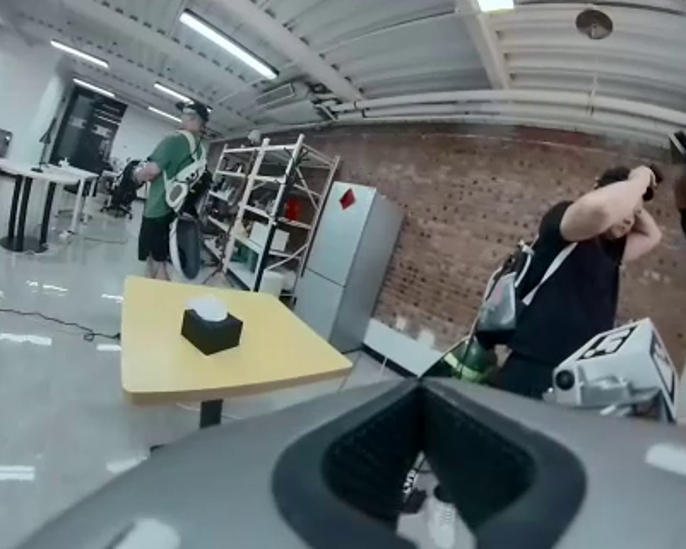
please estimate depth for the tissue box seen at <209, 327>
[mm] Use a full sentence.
Along the camera's viewing axis, the tissue box seen at <209, 327> is 648 millimetres out.
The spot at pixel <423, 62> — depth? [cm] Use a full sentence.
Seen from the camera, the spot at pixel <423, 62> lies at a depth of 196.4 centimetres.
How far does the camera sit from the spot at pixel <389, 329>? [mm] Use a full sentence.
The spot at pixel <389, 329> sits 2495 millimetres from the camera.
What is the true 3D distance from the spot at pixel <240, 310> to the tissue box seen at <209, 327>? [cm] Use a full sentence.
As the crow flies, the spot at pixel <240, 310> to the tissue box seen at <209, 327> is 33.5 centimetres.
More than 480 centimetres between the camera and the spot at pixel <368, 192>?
No.
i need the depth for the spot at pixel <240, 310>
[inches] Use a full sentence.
The spot at pixel <240, 310> has a depth from the camera of 38.6 inches.
